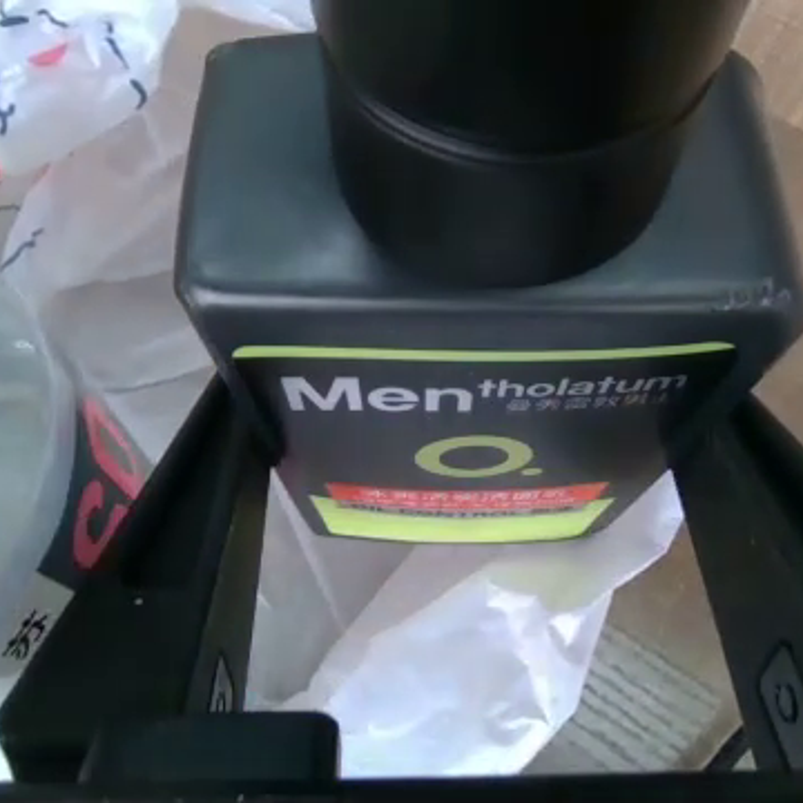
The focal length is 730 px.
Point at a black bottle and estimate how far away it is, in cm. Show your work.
Location: (489, 286)
Endpoints: (177, 271), (797, 271)
Size in the image = 797 - 177 = 620 px
Physical size ≈ 6.2 cm
Depth = focal length × physical size / size in the image = 730 × 6.2 / 620 = 7.3 cm
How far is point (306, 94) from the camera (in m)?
0.079
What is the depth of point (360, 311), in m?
0.072
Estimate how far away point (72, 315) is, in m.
0.226
